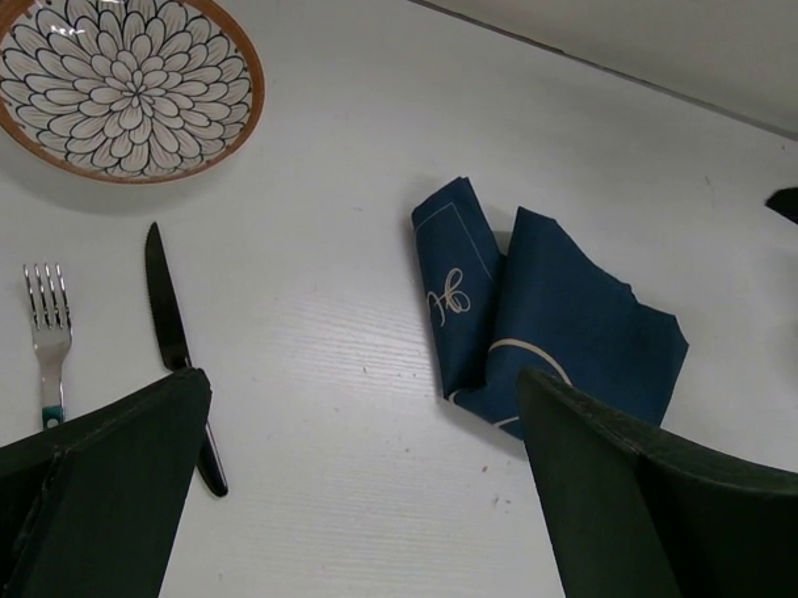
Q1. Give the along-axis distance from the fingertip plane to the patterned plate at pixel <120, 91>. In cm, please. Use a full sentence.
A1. The remaining forward travel before the fingers are even with the patterned plate at pixel <120, 91> is 33.0 cm.

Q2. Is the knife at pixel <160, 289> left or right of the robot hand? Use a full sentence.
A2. With respect to the fingers, the knife at pixel <160, 289> is located on the left.

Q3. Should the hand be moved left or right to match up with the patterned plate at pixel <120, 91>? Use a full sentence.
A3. To line up with the patterned plate at pixel <120, 91>, the gripper must shift left.

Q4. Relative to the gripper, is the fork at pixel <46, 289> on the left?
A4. yes

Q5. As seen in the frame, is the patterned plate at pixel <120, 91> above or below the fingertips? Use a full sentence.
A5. In the frame, the patterned plate at pixel <120, 91> is above the fingertips.

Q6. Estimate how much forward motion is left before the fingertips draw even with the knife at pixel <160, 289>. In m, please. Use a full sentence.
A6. Depth-wise, along the approach, the knife at pixel <160, 289> lies in front of the fingers by 0.182 m.

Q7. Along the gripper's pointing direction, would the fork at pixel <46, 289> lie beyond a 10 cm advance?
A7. yes

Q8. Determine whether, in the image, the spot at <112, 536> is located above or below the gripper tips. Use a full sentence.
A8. The spot at <112, 536> appears below the gripper tips in the image.

